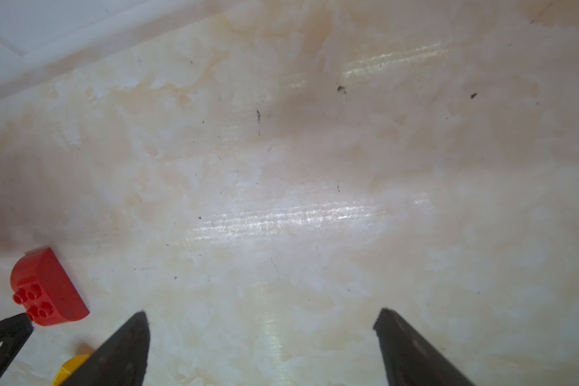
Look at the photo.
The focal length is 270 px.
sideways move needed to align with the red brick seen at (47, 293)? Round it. Left 6 inches
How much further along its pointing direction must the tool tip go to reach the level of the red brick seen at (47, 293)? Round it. 3 inches
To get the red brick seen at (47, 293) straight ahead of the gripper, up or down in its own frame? Down
